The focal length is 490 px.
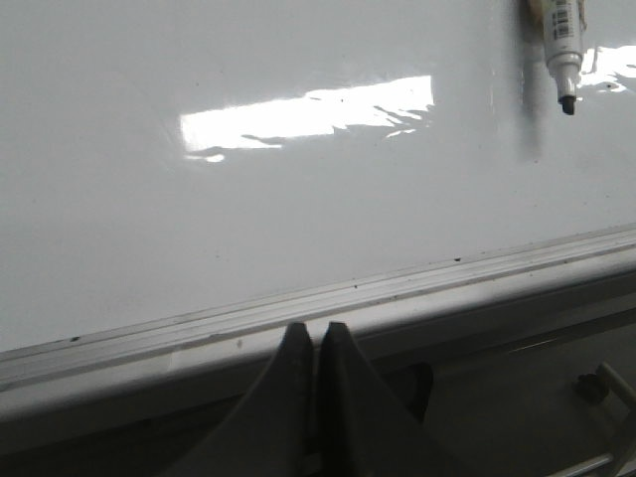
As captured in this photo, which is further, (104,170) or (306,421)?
(104,170)

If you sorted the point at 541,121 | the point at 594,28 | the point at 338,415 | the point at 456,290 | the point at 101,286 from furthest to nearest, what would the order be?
the point at 594,28 → the point at 541,121 → the point at 456,290 → the point at 101,286 → the point at 338,415

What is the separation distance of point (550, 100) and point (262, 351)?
172mm

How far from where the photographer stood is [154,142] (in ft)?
0.567

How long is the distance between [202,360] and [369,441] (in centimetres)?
9.8

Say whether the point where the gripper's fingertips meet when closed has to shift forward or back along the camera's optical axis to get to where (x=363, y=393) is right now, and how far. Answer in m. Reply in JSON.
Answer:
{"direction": "back", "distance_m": 0.034}

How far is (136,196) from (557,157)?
0.177 metres

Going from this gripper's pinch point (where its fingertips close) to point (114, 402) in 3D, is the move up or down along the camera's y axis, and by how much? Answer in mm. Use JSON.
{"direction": "down", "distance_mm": 23}

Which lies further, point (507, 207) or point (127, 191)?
point (507, 207)

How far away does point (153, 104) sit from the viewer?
0.580 feet

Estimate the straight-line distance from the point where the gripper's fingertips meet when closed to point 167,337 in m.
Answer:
0.063

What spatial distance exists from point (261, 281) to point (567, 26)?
169 mm

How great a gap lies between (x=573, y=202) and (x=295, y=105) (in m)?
0.128

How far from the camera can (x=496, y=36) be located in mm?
230

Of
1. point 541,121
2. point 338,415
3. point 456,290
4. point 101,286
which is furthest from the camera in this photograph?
point 541,121

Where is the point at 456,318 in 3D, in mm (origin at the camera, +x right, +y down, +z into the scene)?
(52, 38, 186)

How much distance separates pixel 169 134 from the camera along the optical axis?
17.5 cm

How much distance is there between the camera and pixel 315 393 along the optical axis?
10.9 centimetres

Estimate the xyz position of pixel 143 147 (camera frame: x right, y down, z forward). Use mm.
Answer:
(-61, -25, 171)

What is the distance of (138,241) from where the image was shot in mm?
162

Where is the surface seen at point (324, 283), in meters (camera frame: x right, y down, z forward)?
(0.002, 0.024, 0.177)

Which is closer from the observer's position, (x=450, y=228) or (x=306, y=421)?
(x=306, y=421)

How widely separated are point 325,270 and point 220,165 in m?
0.054

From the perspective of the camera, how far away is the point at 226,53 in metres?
0.190

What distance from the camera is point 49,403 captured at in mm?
142

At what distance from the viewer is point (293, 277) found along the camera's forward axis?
174mm

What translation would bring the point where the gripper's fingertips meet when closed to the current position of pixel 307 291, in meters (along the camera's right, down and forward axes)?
(-0.004, -0.007, 0.058)
